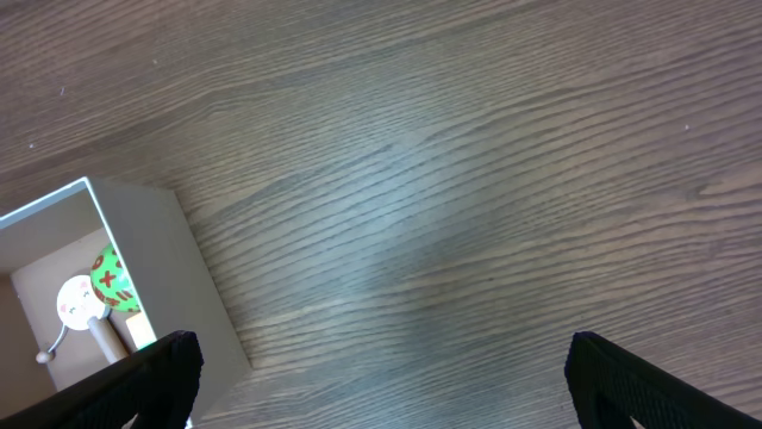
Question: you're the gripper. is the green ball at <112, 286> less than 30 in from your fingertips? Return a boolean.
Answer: True

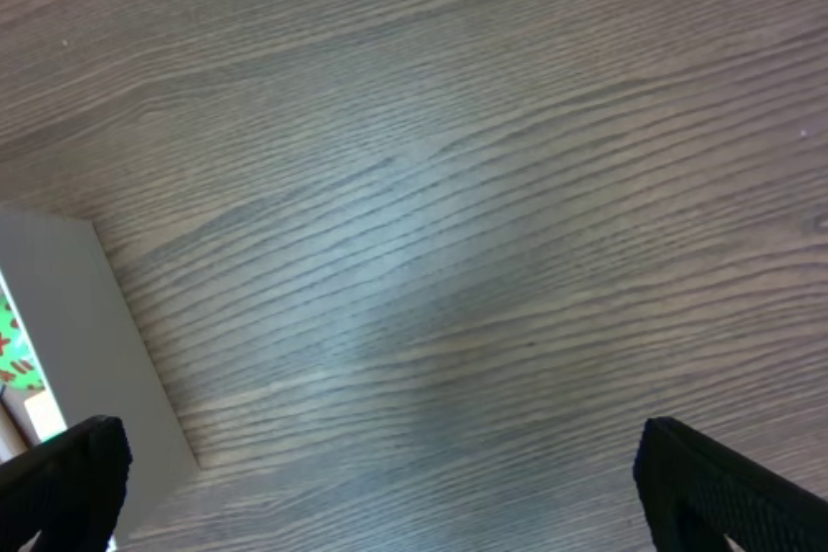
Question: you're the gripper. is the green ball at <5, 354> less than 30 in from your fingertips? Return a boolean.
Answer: True

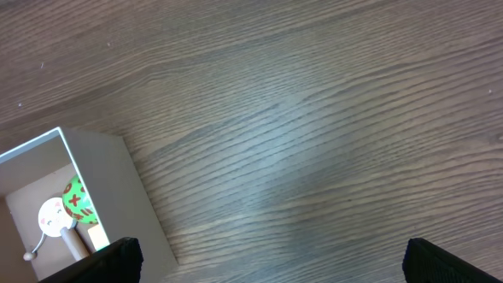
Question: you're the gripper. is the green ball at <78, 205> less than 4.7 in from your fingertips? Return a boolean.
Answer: False

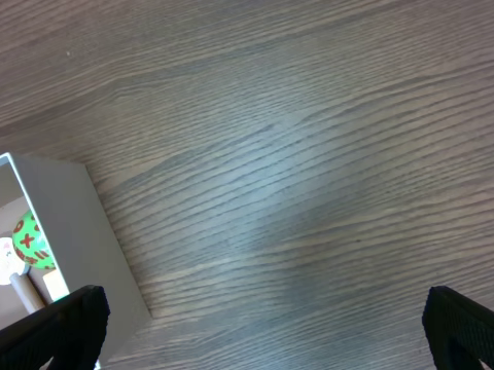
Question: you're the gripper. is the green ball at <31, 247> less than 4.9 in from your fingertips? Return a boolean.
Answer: False

